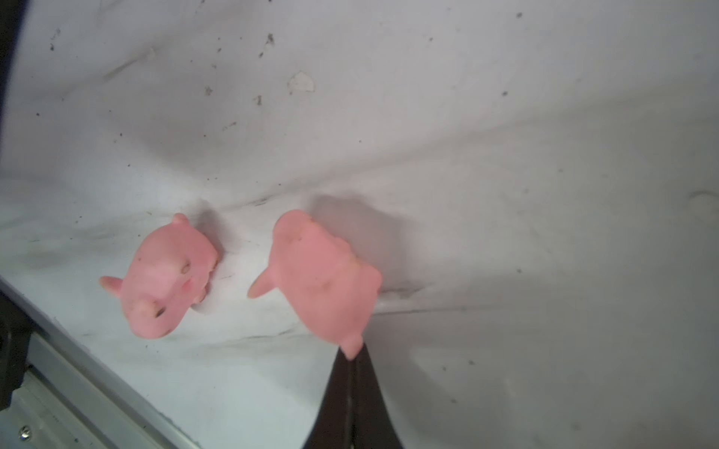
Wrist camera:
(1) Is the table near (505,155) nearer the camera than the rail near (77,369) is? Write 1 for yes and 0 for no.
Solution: 1
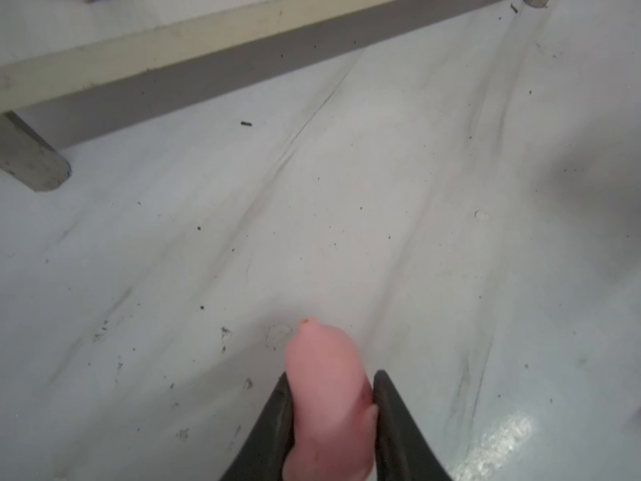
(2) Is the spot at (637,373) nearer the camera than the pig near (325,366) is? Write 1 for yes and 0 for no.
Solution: 0
